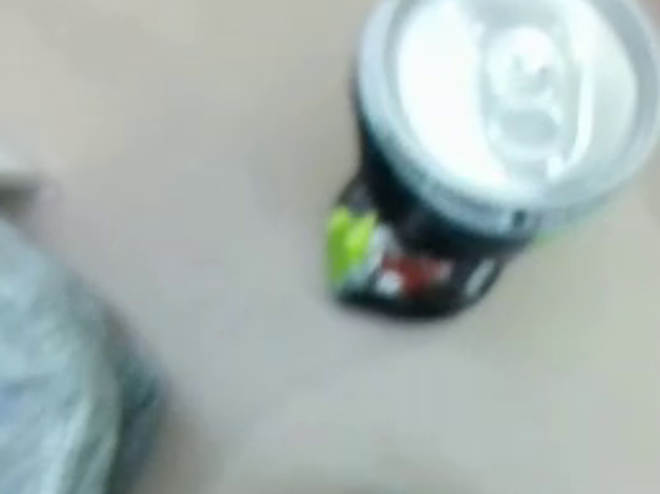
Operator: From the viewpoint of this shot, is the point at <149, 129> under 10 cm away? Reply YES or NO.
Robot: NO
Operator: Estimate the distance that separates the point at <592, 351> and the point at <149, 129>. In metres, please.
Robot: 0.155 m
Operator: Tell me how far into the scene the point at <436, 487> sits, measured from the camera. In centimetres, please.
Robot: 27.1 cm
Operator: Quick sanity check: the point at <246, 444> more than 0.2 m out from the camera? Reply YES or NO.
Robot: YES
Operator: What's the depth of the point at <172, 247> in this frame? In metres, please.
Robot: 0.279 m
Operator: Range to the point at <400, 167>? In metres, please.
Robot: 0.166 m
